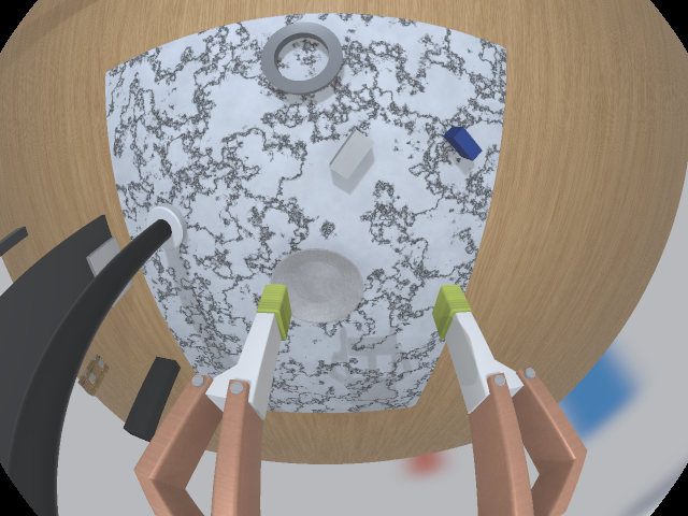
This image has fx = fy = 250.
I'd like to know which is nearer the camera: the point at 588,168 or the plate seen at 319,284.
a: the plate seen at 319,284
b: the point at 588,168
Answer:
a
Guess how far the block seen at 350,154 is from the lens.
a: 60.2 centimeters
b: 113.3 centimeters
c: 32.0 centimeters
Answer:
c
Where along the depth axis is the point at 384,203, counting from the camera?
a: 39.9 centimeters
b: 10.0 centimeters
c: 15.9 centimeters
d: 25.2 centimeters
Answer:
a
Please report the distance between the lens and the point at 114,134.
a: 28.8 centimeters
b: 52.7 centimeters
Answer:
a
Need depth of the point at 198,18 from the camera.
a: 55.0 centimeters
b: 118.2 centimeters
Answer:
a
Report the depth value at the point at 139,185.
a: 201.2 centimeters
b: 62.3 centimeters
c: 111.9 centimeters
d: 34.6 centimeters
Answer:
d
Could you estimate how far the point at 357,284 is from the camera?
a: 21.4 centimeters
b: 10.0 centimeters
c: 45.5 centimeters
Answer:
c
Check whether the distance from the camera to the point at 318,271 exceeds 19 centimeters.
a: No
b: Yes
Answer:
b
